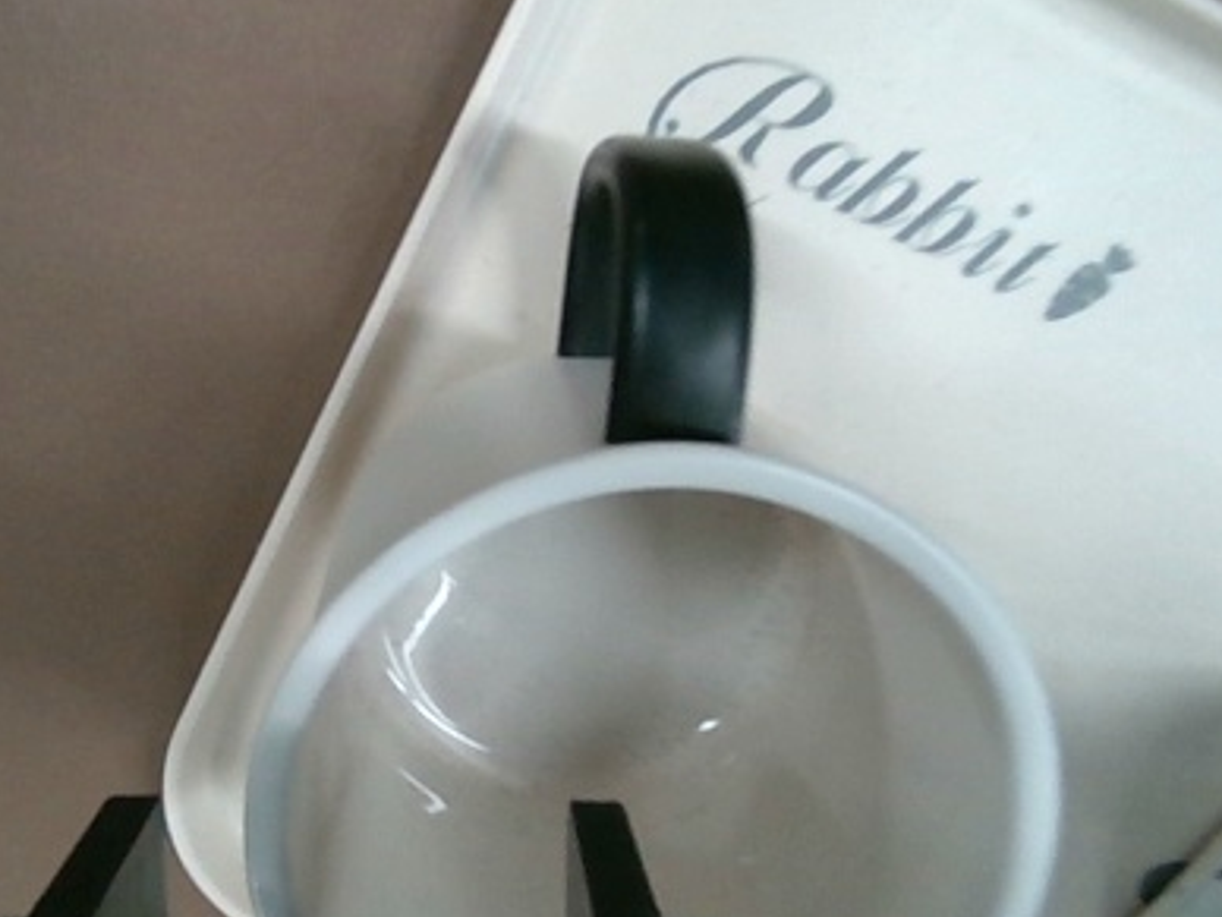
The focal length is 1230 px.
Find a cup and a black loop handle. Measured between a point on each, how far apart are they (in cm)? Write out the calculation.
Cup: at (593, 600), depth ≈ 22.5 cm
Black loop handle: at (656, 300), depth ≈ 13.4 cm
Gap across the image ≈ 4.5 cm
Depth gap = 22.5 - 13.4 = 9.1 cm
Straight-line distance = √(gap across the image² + depth gap²) = √(4.5² + 9.1²) = 10.2 cm
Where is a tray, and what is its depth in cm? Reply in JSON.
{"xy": [1097, 247], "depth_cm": 21.0}
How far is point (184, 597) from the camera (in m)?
0.229
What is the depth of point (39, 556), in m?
0.227
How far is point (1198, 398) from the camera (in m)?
0.217
